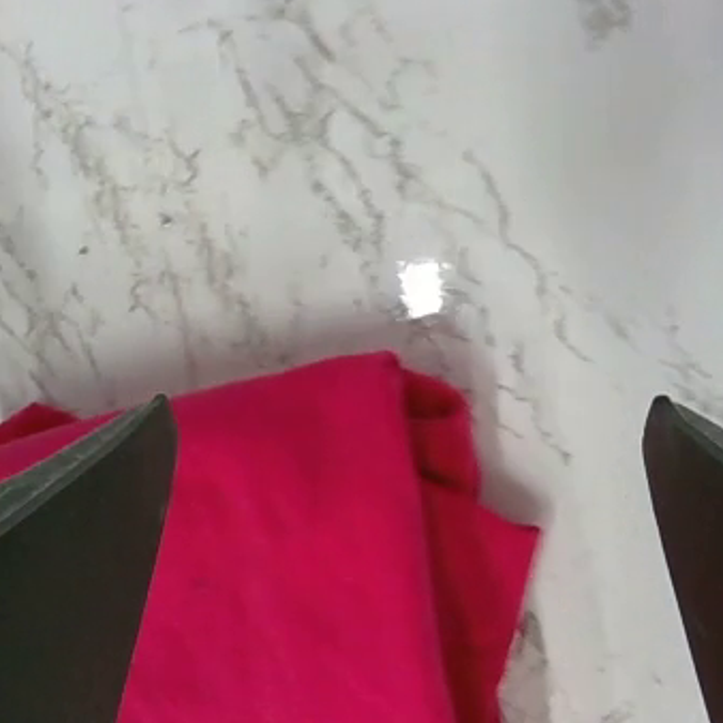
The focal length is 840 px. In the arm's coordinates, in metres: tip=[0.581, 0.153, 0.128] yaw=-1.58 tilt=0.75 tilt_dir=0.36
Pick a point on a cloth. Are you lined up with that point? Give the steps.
Cloth: pixel (332, 604)
Where the gripper would land if lowered straight down: (523, 314)
Offset right in the picture ≈ -0.046 m
Offset up in the picture ≈ -0.078 m
Picture right, in the arm's axes = (cos(yaw), sin(yaw)) = (cos(-1.58), sin(-1.58)) = (-0.009, -1.000)
Picture up, in the arm's axes = (-sin(yaw), cos(yaw)) = (1.000, -0.009)
Move = offset right × picture right + offset up × picture up = -0.046 × (-0.009, -1.000) + (-0.078) × (1.000, -0.009) = (-0.078, 0.047) m
New position = tip + move = (0.581, 0.153) + (-0.078, 0.047) = (0.503, 0.200) m
Distance to move = √((-0.078)² + 0.047²) = 0.091 m
Lined up (within 0.02 m)? 0.091 ≥ 0.02, so no
